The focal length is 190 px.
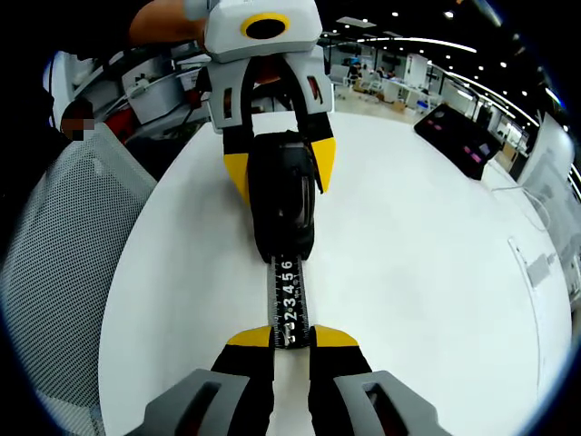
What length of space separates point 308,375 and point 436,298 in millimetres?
129

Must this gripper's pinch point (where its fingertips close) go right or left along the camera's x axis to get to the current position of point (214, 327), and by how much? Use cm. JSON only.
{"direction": "left", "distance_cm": 6.3}

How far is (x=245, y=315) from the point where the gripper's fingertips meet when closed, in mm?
40

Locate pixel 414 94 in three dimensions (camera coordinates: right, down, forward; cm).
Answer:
(241.9, -273.3, 251.1)

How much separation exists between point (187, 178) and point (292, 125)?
0.25 meters

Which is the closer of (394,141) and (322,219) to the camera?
(322,219)

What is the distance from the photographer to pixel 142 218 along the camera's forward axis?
198 mm

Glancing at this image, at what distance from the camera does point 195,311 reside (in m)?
0.13

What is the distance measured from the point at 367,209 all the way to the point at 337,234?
0.05m

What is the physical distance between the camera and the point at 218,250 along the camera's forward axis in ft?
0.55

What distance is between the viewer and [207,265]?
157 mm

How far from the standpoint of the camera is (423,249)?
0.17 m

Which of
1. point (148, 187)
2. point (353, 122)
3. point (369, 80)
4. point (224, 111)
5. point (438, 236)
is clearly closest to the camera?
point (224, 111)

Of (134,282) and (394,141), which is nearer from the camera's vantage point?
(134,282)

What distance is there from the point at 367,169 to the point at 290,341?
0.23 m

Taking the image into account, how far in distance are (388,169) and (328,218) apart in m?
0.15

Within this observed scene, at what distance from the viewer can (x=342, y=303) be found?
0.447 feet

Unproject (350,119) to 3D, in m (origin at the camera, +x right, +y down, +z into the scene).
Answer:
(0.141, -0.273, 0.397)

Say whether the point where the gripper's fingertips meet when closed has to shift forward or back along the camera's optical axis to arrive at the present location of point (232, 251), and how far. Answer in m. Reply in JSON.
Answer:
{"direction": "forward", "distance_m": 0.042}

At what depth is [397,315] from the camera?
0.13 m

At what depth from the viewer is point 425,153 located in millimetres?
308

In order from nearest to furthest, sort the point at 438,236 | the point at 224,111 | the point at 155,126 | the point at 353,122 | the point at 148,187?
the point at 224,111 < the point at 438,236 < the point at 148,187 < the point at 353,122 < the point at 155,126

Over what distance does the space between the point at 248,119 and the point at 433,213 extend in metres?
0.23

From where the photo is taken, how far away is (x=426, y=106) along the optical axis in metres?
2.61

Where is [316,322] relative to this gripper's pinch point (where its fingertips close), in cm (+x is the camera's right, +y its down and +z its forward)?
(1.3, 0.4, 0.2)

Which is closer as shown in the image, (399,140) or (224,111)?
(224,111)

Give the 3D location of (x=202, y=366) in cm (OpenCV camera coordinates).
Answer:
(-6.5, 9.8, 10.3)
